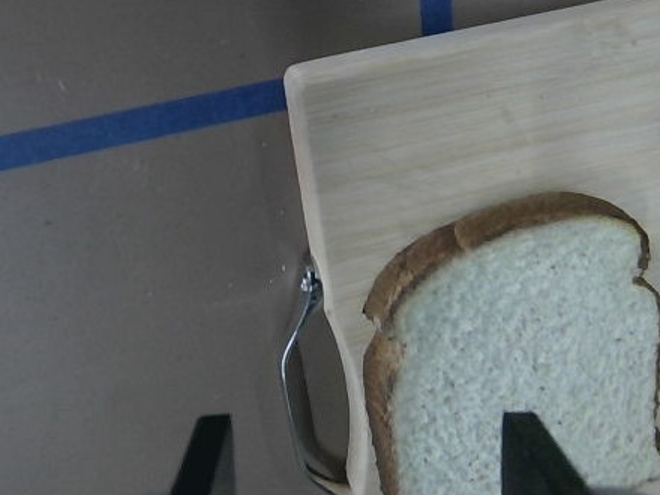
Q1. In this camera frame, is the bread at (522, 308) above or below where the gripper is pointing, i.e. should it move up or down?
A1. up

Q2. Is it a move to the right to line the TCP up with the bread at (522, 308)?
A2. yes

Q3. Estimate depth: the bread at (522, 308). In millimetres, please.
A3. 227

